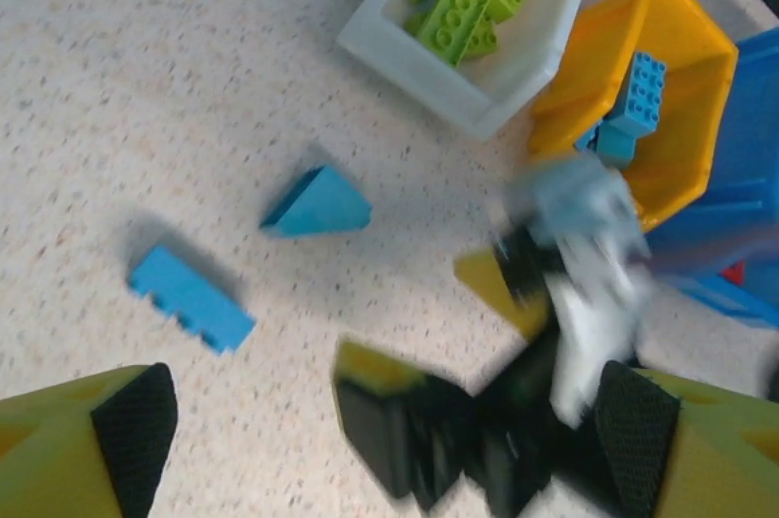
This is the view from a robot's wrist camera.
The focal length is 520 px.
Input: State whether the lime green brick near (482, 42) appears to the right or left of the fingertips in the image.
Output: right
Input: if the lime green lego near (450, 24) stays where it is, does the gripper have to go left to line up with it? (Y/N)
Output: N
Input: Determine whether a 49 cm forward translation of the gripper leaves the fingertips short of the point level with the white container near (480, 94). (Y/N)
Output: N
